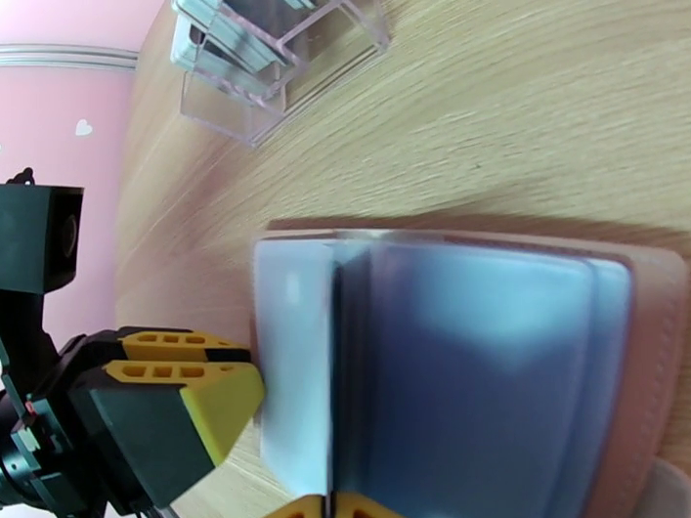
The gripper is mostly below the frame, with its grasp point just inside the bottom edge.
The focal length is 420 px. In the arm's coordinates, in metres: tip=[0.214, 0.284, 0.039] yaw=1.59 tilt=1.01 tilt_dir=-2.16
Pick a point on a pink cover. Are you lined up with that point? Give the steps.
Pink cover: pixel (653, 391)
Going straight down, the gripper lands at: (410, 482)
Error right in the picture ≈ 0.063 m
Error up in the picture ≈ 0.031 m
Picture right, in the arm's axes = (cos(yaw), sin(yaw)) = (cos(1.59), sin(1.59)) = (-0.019, 1.000)
Picture up, in the arm's axes = (-sin(yaw), cos(yaw)) = (-1.000, -0.019)
Move = error right · picture right + error up · picture up = 0.063 · (-0.019, 1.000) + 0.031 · (-1.000, -0.019) = (-0.032, 0.062) m
New position = tip + move = (0.214, 0.284) + (-0.032, 0.062) = (0.182, 0.346) m
Length of the move = √((-0.032)² + 0.062²) = 0.070 m
Lined up (within 0.02 m)? 0.070 ≥ 0.02, so no
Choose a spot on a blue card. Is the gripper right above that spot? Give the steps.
Blue card: pixel (467, 391)
Going straight down, the gripper lands at: (410, 482)
Error right in the picture ≈ 0.019 m
Error up in the picture ≈ 0.029 m
Picture right, in the arm's axes = (cos(yaw), sin(yaw)) = (cos(1.59), sin(1.59)) = (-0.019, 1.000)
Picture up, in the arm's axes = (-sin(yaw), cos(yaw)) = (-1.000, -0.019)
Move = error right · picture right + error up · picture up = 0.019 · (-0.019, 1.000) + 0.029 · (-1.000, -0.019) = (-0.029, 0.018) m
New position = tip + move = (0.214, 0.284) + (-0.029, 0.018) = (0.185, 0.302) m
Length of the move = √((-0.029)² + 0.018²) = 0.034 m
Lined up (within 0.02 m)? 0.034 ≥ 0.02, so no
